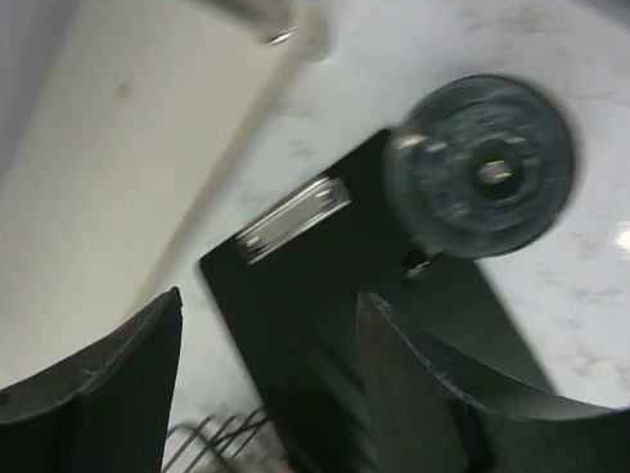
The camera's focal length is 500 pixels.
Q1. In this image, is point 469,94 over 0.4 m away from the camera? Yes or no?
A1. no

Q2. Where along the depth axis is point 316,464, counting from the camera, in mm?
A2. Its depth is about 410 mm.

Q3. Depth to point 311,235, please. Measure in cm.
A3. The camera is 39.6 cm from point 311,235.

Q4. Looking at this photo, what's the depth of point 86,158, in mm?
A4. Looks like 414 mm.

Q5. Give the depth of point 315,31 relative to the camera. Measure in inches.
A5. 14.1 in, roughly.

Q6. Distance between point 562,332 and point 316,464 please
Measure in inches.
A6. roughly 8.5 in

